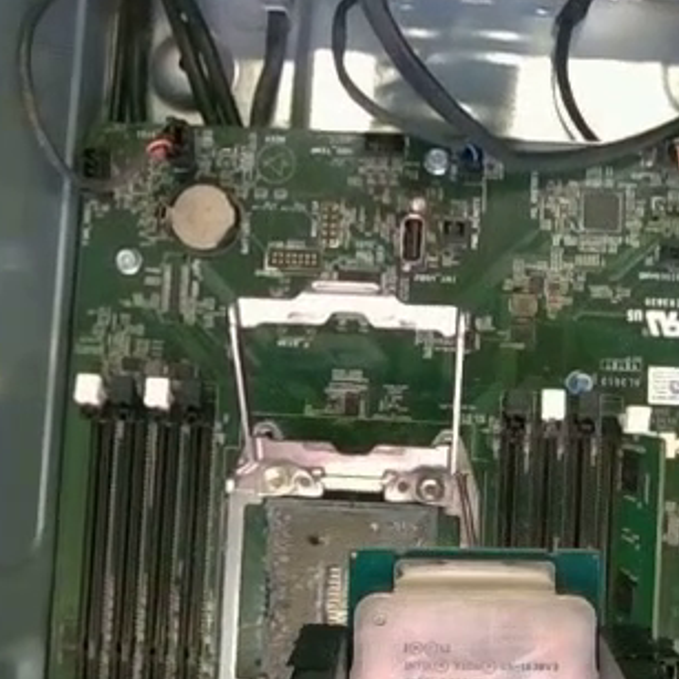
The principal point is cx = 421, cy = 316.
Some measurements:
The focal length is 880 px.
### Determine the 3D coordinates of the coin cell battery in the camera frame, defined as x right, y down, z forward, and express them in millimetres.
[-67, -32, 267]

